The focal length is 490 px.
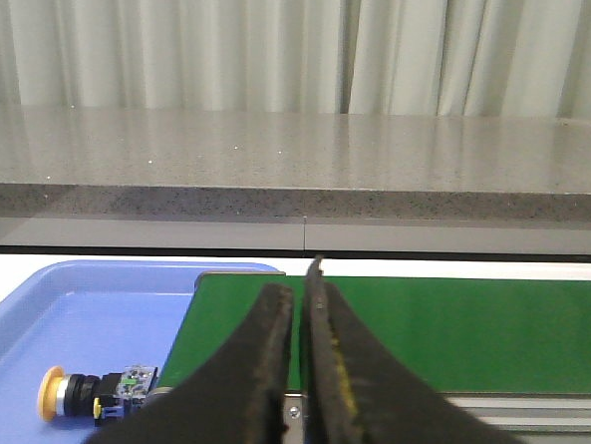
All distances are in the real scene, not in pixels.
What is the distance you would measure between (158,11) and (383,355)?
112.9 centimetres

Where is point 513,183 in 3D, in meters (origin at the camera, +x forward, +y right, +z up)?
(0.635, 0.284, 0.051)

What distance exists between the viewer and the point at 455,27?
1074 mm

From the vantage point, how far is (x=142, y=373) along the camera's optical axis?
0.38 metres

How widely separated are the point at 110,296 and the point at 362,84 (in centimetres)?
80.1

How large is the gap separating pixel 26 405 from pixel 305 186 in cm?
36.3

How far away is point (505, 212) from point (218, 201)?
0.36 metres

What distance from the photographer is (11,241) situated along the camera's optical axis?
25.17 inches

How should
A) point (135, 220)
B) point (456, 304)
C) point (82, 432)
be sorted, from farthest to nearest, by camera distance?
point (135, 220), point (456, 304), point (82, 432)

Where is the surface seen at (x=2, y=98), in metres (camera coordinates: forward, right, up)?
(1.153, -0.687, 0.291)

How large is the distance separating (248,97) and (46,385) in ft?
2.96

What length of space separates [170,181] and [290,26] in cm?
61.4

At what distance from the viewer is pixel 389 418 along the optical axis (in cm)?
6.3

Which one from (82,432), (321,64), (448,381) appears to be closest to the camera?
(448,381)

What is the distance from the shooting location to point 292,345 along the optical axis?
0.29 m

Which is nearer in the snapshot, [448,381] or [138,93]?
[448,381]

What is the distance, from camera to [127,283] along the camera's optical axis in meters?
0.54

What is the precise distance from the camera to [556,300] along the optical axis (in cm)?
40.8

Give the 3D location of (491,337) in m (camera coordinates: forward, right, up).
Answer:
(0.358, 0.142, -0.083)

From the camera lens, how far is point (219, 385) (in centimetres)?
7.1

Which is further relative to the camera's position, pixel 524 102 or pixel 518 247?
pixel 524 102

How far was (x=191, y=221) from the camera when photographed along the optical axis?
0.62 metres

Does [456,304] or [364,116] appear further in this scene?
[364,116]
